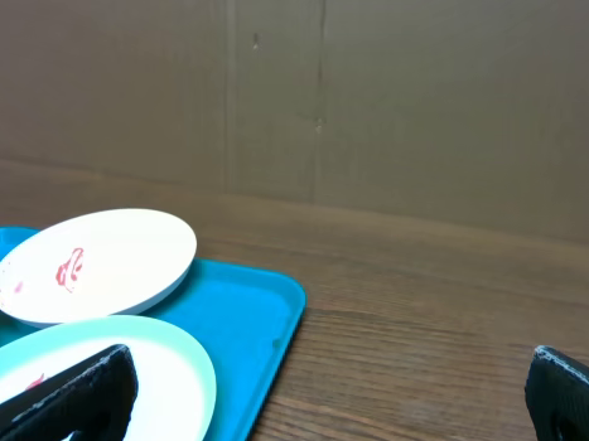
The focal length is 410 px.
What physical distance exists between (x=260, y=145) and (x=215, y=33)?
171 mm

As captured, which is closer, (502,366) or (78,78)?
(502,366)

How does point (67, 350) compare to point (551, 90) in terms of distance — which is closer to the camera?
point (67, 350)

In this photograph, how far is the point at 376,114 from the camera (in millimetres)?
566

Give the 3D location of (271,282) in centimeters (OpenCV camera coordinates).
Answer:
(-2.2, 6.4, 42.7)

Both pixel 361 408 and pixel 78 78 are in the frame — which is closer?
pixel 361 408

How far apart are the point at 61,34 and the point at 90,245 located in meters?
0.40

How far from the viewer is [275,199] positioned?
2.164 ft

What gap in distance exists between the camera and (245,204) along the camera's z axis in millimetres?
635

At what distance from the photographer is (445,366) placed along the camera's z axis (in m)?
0.34

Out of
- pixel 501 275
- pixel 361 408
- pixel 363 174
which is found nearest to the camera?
pixel 361 408

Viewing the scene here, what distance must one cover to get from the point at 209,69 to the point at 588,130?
52.8cm

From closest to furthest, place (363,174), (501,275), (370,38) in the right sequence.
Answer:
(501,275)
(370,38)
(363,174)

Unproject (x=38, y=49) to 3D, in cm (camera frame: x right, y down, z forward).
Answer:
(-41.6, -27.9, 69.8)

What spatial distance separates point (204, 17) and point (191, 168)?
23.2 cm

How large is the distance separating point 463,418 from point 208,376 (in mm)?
190

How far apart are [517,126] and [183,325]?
0.47m

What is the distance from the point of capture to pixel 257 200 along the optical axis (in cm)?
65.1

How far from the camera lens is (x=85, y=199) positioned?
0.64 meters

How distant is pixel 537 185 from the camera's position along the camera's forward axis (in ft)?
1.75

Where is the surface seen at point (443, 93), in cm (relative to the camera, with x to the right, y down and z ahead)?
(19.9, -16.9, 52.9)

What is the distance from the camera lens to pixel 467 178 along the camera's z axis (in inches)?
22.02

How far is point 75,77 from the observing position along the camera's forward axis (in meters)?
0.70
